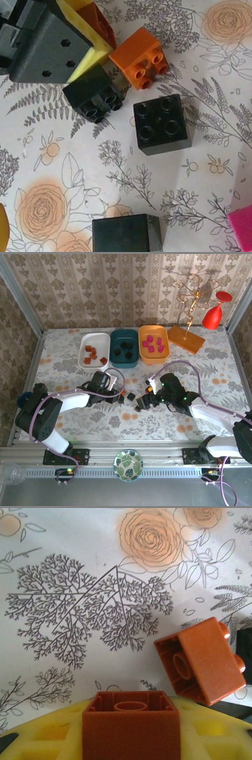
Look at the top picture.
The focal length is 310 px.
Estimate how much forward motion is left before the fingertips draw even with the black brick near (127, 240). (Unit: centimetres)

4.3 centimetres

